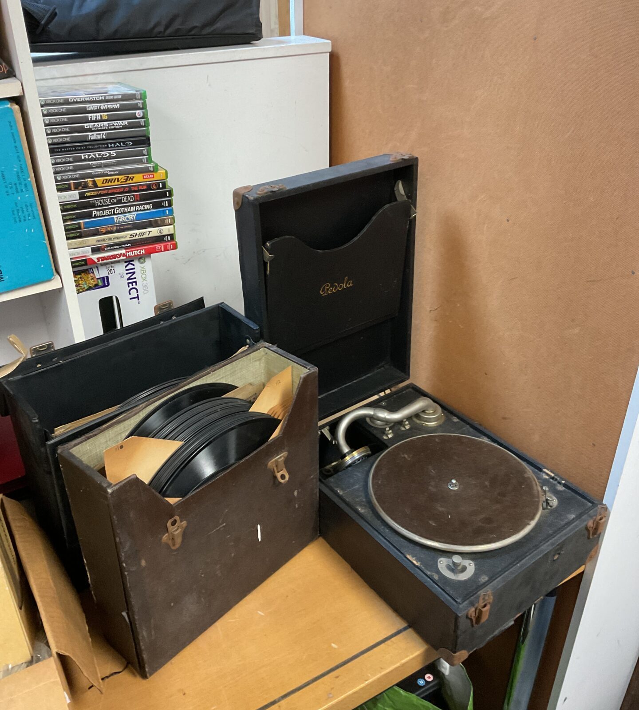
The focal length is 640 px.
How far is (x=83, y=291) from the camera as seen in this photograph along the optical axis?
1.17 m

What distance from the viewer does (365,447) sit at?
44.2 inches

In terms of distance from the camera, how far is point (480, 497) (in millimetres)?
965

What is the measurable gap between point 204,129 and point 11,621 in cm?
88

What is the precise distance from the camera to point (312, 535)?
1.03 metres

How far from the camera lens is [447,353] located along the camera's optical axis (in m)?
1.23

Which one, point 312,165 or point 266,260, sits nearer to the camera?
point 266,260

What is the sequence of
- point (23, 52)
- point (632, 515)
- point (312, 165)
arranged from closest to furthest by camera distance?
point (23, 52) < point (632, 515) < point (312, 165)

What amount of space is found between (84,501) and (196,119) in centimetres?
76

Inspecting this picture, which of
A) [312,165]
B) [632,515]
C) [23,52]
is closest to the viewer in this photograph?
[23,52]

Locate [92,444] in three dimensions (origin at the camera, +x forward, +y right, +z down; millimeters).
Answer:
(773, -273, 107)

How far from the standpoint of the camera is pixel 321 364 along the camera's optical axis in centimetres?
121

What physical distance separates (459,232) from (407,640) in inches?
26.0

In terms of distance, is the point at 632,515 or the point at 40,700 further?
the point at 632,515

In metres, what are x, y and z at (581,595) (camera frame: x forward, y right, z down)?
(1.10, 0.45, 0.41)

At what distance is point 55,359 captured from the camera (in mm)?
926

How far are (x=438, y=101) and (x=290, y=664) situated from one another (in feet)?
2.95

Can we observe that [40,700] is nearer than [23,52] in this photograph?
Yes

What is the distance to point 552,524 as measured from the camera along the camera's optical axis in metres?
0.95

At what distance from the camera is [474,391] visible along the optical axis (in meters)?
1.20

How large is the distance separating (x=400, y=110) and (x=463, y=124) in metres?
0.16

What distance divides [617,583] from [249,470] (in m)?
0.72

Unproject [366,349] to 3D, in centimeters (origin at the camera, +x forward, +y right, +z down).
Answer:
(128, 9, -1)
